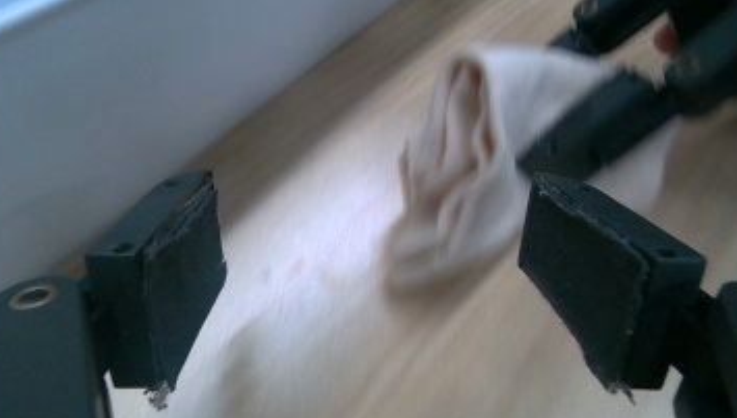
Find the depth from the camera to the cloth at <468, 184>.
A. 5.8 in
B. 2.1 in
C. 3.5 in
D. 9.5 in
A
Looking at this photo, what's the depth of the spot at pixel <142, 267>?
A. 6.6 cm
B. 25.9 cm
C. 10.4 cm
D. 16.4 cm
A
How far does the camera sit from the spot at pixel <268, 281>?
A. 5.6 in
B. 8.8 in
A
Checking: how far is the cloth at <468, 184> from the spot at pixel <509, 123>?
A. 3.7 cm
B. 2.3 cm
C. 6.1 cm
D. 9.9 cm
B
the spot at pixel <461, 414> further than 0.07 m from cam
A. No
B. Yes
B
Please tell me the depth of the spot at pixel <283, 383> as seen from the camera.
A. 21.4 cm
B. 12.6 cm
B
